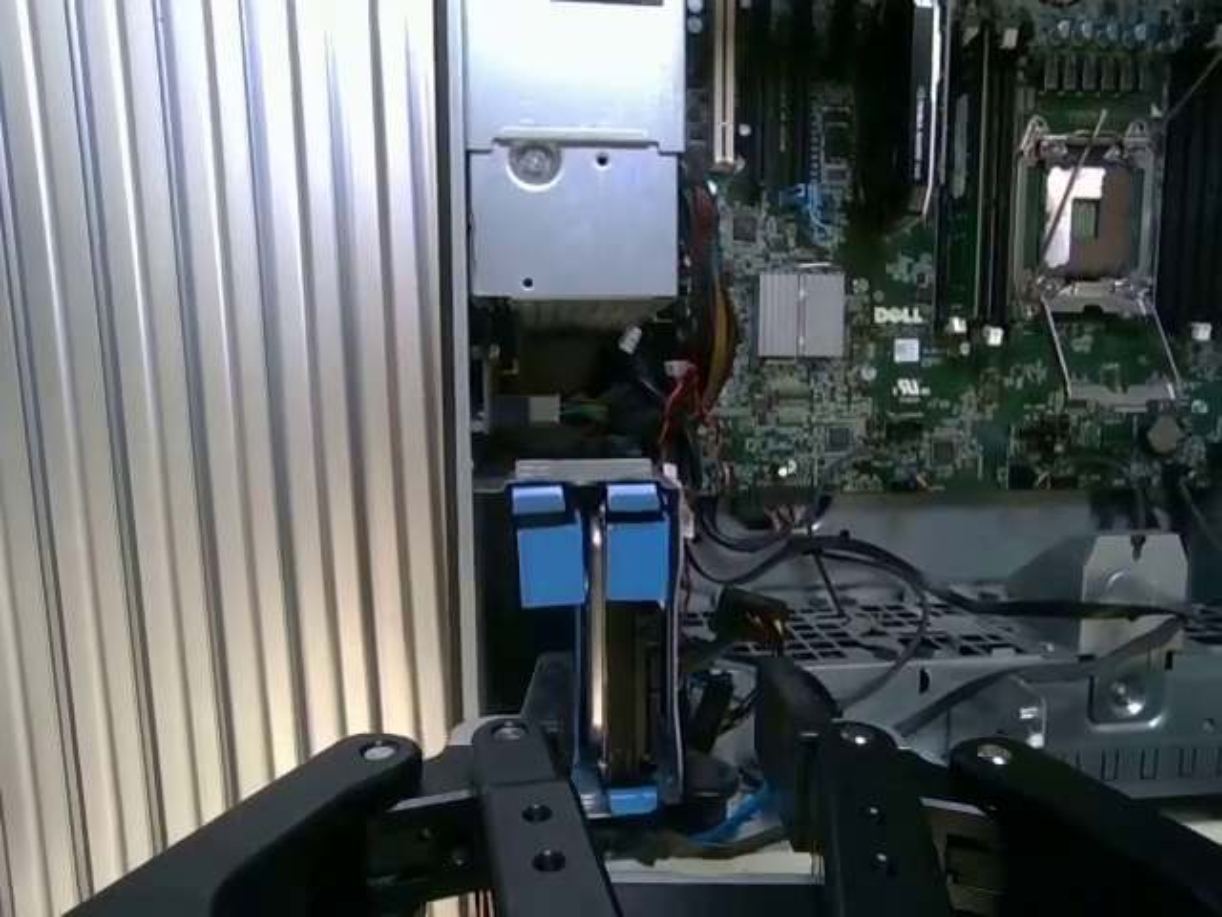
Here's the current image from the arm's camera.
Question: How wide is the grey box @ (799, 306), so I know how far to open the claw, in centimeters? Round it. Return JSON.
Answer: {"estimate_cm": 4}

